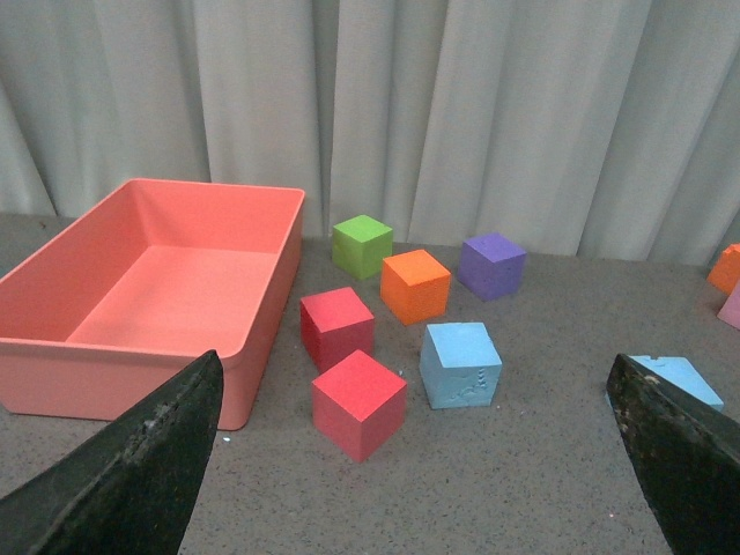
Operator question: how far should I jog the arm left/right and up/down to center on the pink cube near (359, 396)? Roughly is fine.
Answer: Left 19 mm, down 206 mm
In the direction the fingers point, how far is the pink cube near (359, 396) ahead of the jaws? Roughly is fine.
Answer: 207 mm
